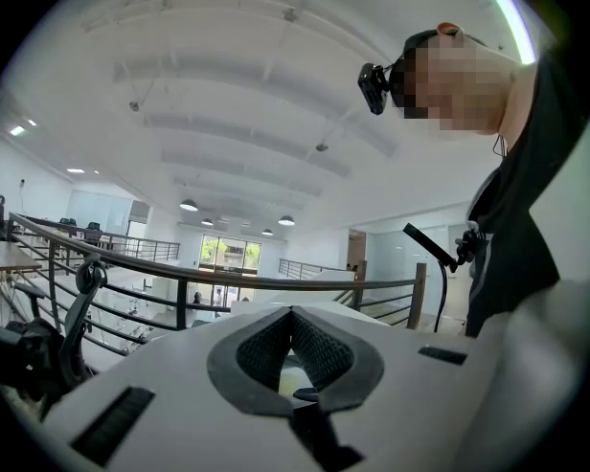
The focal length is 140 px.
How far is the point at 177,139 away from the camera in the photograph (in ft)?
9.12

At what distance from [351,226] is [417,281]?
2.18m

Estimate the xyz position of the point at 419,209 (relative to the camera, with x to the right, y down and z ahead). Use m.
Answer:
(2.251, -0.477, 2.153)

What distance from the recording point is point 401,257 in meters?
4.03

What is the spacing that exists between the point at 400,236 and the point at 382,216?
2060 mm

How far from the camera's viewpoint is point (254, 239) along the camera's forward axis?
7.30 m

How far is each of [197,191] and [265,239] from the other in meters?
4.00

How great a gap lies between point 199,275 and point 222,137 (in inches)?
136.94

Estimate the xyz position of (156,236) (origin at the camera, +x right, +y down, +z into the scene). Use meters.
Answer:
(-5.325, 0.020, 4.286)

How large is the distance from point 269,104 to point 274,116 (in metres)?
0.28

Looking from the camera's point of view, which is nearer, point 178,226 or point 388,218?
point 388,218

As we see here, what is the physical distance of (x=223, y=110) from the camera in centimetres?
222.4

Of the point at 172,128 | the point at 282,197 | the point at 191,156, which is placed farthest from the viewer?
the point at 282,197

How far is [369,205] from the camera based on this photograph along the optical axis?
3.22 metres

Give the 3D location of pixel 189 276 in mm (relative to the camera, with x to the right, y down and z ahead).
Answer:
(-675, 261, 786)

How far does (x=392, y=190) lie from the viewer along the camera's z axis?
105.95 inches

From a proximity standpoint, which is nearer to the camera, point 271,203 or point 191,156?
point 191,156

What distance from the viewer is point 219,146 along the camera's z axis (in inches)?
130.43

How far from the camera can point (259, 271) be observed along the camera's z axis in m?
7.28

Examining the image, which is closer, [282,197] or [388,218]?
[388,218]

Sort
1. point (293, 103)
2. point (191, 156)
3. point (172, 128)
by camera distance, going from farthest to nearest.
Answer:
point (191, 156) > point (172, 128) > point (293, 103)

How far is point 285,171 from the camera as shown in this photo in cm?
440.6

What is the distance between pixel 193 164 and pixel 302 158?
3.38 metres
